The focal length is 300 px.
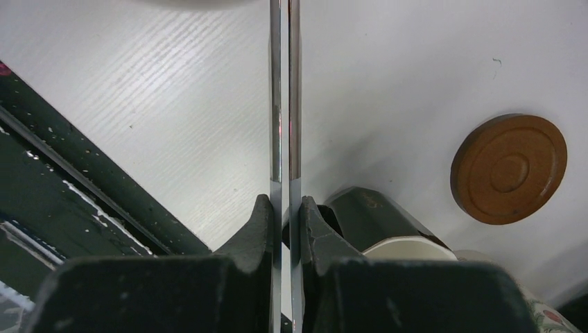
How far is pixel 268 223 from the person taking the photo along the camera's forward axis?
104 millimetres

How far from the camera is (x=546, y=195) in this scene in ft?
0.951

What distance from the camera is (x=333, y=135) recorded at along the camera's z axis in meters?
0.263

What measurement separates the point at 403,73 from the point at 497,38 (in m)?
0.085

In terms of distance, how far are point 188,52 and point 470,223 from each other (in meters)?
0.310

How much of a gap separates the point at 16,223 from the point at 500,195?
0.439 m

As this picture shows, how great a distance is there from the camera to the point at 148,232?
281mm

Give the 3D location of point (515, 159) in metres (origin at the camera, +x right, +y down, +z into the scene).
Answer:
(0.210, -0.007, 0.280)

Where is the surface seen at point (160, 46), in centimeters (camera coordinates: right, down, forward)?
(-10.0, -9.2, 22.7)

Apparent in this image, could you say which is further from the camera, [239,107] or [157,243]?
[157,243]

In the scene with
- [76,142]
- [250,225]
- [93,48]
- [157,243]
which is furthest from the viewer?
[157,243]

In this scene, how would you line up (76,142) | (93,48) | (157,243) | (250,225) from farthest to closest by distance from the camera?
(157,243) → (76,142) → (93,48) → (250,225)

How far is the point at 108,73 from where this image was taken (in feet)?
0.753

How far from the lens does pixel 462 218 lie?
0.303 meters

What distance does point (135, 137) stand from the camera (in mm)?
246

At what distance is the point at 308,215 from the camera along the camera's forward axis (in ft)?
0.370

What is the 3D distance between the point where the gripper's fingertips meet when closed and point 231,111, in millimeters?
127

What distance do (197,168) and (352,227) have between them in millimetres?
142

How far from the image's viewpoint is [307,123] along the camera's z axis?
257mm

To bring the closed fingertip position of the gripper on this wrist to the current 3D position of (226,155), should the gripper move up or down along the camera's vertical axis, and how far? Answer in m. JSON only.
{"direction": "up", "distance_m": 0.028}

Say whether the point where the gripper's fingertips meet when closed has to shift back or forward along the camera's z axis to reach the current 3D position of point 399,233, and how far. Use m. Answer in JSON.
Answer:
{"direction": "forward", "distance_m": 0.026}

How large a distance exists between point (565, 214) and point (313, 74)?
30.7 cm

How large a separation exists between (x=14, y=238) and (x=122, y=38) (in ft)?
0.643

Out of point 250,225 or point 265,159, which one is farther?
point 265,159

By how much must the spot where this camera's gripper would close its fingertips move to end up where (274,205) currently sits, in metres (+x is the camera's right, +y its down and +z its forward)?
(-0.006, -0.001, -0.025)

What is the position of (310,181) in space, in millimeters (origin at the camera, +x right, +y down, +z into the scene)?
(16, 13, 274)

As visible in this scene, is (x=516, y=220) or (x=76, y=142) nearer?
(x=76, y=142)
